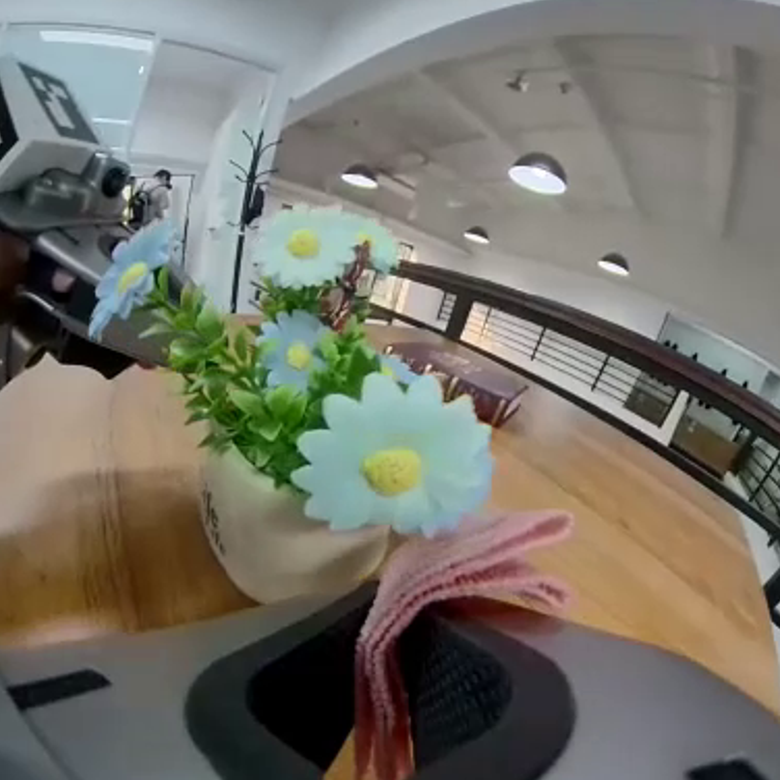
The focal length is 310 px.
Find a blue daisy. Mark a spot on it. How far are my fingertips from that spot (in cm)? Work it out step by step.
Where the fingertips would meet: pixel (374, 580), depth: about 10.7 cm
Blue daisy: pixel (399, 459), depth: about 9.5 cm
Forward = object depth - fingertip depth = 9.5 - 10.7 = -1.2 cm
Right of the fingertips: about 0.9 cm
Down from the fingertips: about -4.5 cm
Straight-line distance = sqrt(forward^2 + right^2 + down^2) = sqrt((-1.2)^2 + 0.9^2 + (-4.5)^2) = 4.7 cm
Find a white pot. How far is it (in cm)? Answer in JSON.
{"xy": [279, 554], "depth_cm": 12.5}
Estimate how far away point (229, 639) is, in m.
0.062
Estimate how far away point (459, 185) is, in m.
4.534
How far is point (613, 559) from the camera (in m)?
0.241
